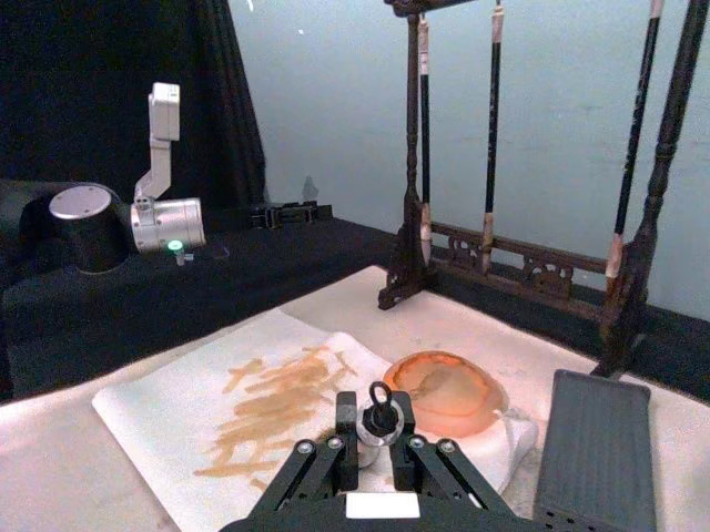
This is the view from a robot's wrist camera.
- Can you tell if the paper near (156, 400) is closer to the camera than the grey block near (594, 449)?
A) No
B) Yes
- A
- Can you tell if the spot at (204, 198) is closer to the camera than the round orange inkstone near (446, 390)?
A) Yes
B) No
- B
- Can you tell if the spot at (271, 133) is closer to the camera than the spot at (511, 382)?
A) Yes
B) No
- B
